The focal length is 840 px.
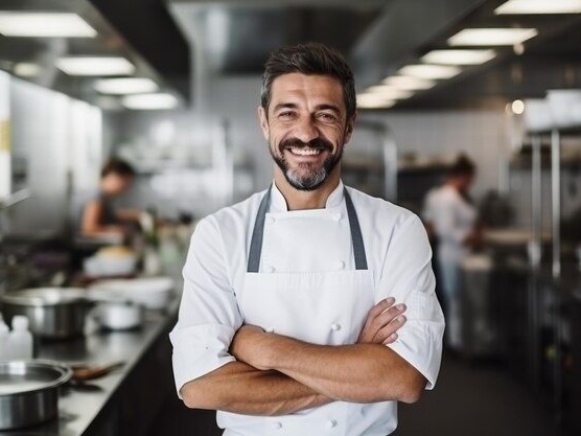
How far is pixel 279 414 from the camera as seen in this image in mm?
1852

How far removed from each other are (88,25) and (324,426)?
1.49 meters

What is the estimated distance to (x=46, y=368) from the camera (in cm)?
216

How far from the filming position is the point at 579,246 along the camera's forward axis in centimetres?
555

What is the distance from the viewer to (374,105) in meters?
7.05

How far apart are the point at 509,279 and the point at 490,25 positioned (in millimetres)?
3187

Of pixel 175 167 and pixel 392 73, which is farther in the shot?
pixel 175 167

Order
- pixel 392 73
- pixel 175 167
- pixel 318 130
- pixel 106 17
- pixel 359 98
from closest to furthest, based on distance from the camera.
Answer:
1. pixel 318 130
2. pixel 106 17
3. pixel 392 73
4. pixel 359 98
5. pixel 175 167

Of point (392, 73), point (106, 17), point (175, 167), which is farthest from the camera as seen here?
point (175, 167)

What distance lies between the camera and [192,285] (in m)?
1.90

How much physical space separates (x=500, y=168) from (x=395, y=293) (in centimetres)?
705

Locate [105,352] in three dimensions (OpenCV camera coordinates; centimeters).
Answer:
(-63, 46, 288)

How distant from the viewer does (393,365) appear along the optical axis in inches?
69.8

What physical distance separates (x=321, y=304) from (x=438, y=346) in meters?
0.28

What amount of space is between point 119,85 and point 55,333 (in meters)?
1.55

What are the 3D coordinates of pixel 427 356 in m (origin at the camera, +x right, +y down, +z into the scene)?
(0.29, 0.29, 1.78)

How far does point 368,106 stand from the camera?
7.29 metres

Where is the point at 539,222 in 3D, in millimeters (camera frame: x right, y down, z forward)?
(1639, 27, 5523)

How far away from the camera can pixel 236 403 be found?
179 cm

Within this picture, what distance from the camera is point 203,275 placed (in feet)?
6.26

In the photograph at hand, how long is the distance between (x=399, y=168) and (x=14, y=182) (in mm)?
4598

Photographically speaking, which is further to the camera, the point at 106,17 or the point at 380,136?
the point at 380,136

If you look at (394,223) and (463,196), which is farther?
(463,196)
